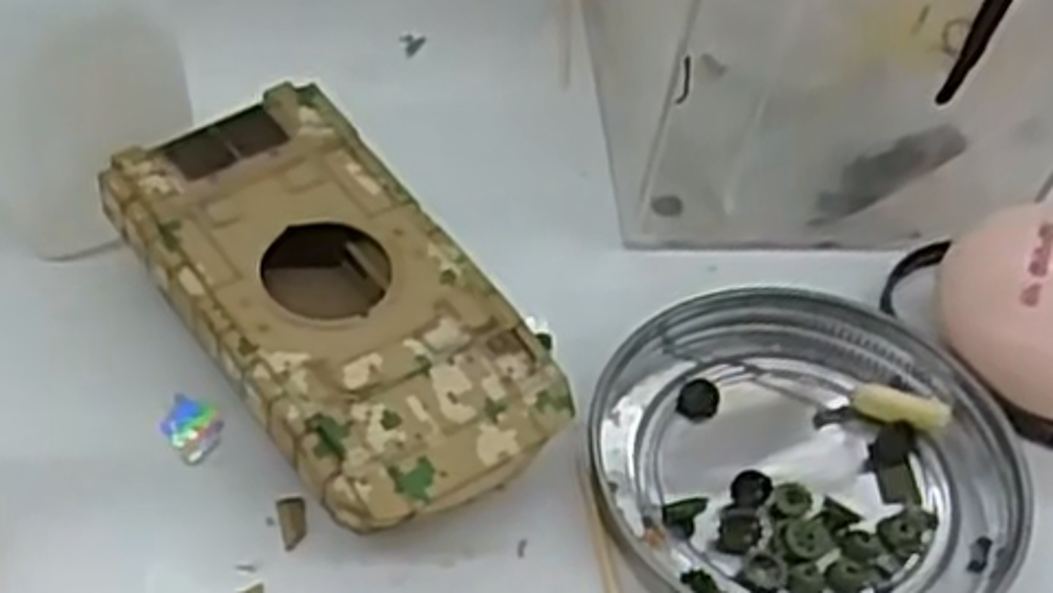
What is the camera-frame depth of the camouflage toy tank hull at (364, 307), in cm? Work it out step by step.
Edge pixels: (203, 125), (480, 495)
Actual span across the view ≈ 8.9 cm
Span in pixels = √((480 − 203)² + (495 − 125)²) = 462 px
Focal length ≈ 1410 px
Depth = focal length × actual span / span in pixels = 1410 × 8.9 / 462 = 27.2 cm
